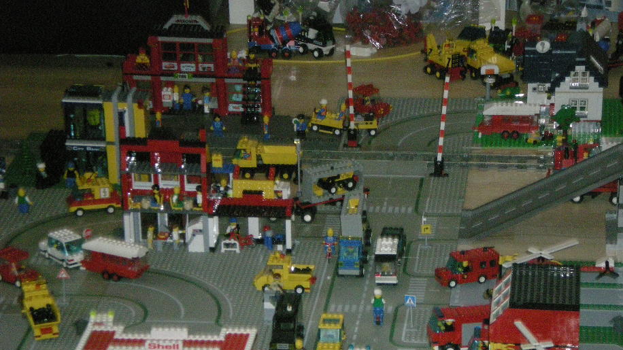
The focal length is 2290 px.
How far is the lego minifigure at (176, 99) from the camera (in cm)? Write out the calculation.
Edge pixels: (176, 85), (176, 111)
Real size ≈ 4.7 cm
Size in the image = 111 - 85 = 26 px
Distance = focal length · real size / size in the image = 2290 · 4.7 / 26 = 414.0 cm
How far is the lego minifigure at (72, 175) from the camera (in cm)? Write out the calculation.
Edge pixels: (72, 161), (69, 189)
Real size ≈ 4.7 cm
Size in the image = √((72 - 69)² + (189 - 161)²) = 28 px
Distance = focal length · real size / size in the image = 2290 · 4.7 / 28 = 384.4 cm
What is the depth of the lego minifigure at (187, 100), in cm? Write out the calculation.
Edge pixels: (187, 85), (188, 111)
Real size ≈ 4.7 cm
Size in the image = √((188 - 187)² + (111 - 85)²) = 26 px
Distance = focal length · real size / size in the image = 2290 · 4.7 / 26 = 414.0 cm
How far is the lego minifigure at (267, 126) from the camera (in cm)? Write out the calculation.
Edge pixels: (265, 114), (266, 140)
Real size ≈ 4.6 cm
Size in the image = √((266 - 265)² + (140 - 114)²) = 26 px
Distance = focal length · real size / size in the image = 2290 · 4.6 / 26 = 405.2 cm
